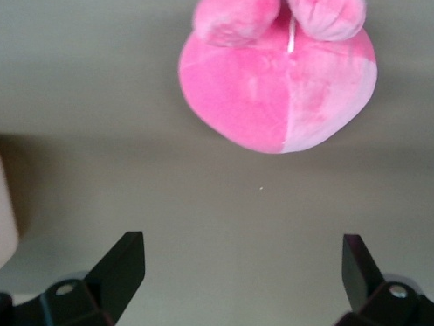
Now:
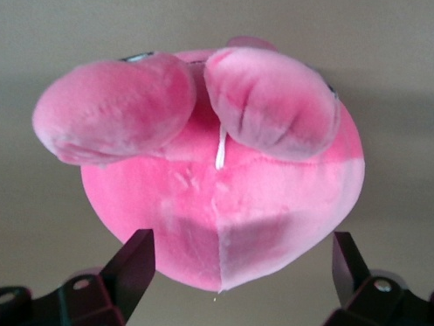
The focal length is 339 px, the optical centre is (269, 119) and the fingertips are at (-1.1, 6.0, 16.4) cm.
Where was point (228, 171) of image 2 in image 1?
[295, 54]
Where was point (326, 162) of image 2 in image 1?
[353, 55]
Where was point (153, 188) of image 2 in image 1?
[245, 69]
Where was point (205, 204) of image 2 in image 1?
[281, 75]
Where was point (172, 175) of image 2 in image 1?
[259, 58]
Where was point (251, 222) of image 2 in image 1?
[308, 89]
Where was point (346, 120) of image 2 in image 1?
[365, 36]
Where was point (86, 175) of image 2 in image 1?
[187, 75]
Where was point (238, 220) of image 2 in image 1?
[301, 86]
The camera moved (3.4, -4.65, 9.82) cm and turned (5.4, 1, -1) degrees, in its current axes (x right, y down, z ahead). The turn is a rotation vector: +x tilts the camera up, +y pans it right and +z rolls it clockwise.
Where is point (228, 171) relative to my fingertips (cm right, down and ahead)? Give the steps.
Match in image 1: (295, 54)
Lens distortion: small
Without the rotation = (295, 54) rotated by (-5.4, -1, 1) degrees = (290, 87)
Shift in y = 87 - 171 = -84 px
Pixels from centre = 87 - 119 = -32 px
Depth = (focal length · move down - pixels from centre · move ahead) / shift = (339 · (-4.65) - (-32) · 9.82) / (-84) = (-1576.35 - (-314.24)) / (-84) = -1262.11 / (-84) = 15.0 cm
Right of the camera = (x - centre x) · depth / focal length = (228 - 269) · 15.0 / 339 = -1.8 cm
Down from the camera = (y - centre y) · depth / focal length = (171 - 119) · 15.0 / 339 = 2.3 cm
From the fingertips = (right, down, depth) - fingertips = (-1.8, 2.3, 15.0) - (-1.1, 6.0, 16.4) = (-0.7, -3.7, -1.4) cm
If I closed now, would that point be between the fingertips? no
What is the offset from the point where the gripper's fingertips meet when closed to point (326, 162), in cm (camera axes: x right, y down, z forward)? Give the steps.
Match in image 1: (353, 55)
Lens distortion: small
Without the rotation = (353, 55) rotated by (-5.4, -1, 1) degrees = (347, 89)
Shift in y = 89 - 162 = -73 px
Pixels from centre = 89 - 119 = -30 px
Depth = (focal length · move down - pixels from centre · move ahead) / shift = (339 · (-4.65) - (-30) · 9.82) / (-73) = (-1576.35 - (-294.6)) / (-73) = -1281.75 / (-73) = 17.6 cm
Right of the camera = (x - centre x) · depth / focal length = (326 - 269) · 17.6 / 339 = 3.0 cm
Down from the camera = (y - centre y) · depth / focal length = (162 - 119) · 17.6 / 339 = 2.2 cm
From the fingertips = (right, down, depth) - fingertips = (3.0, 2.2, 17.6) - (-1.1, 6.0, 16.4) = (4.1, -3.8, 1.2) cm
If I closed now, would that point be between the fingertips? no
